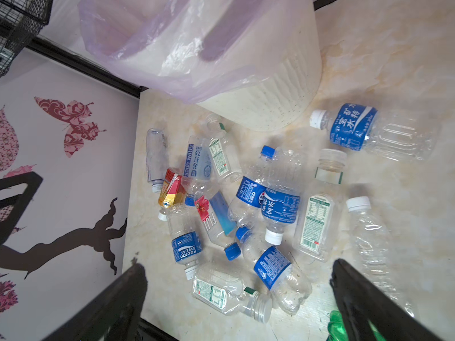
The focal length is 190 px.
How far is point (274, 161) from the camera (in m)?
0.361
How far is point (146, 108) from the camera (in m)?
0.706
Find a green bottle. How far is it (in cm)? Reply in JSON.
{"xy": [336, 327], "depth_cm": 27.7}
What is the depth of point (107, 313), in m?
0.069
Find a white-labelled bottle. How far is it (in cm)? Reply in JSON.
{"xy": [321, 209], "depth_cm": 29.1}
